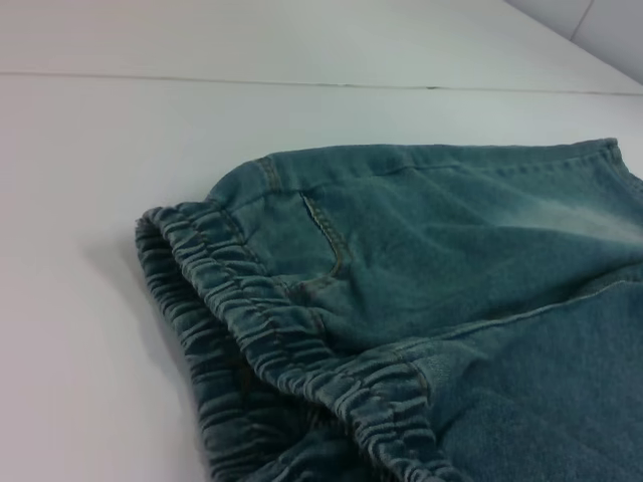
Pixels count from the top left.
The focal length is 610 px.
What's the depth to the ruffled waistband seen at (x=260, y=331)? ~27.8 centimeters
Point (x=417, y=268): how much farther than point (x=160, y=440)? ~11.8 centimeters
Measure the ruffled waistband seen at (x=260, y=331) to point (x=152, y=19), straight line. ~40.1 centimeters
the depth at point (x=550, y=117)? ~68.4 centimeters
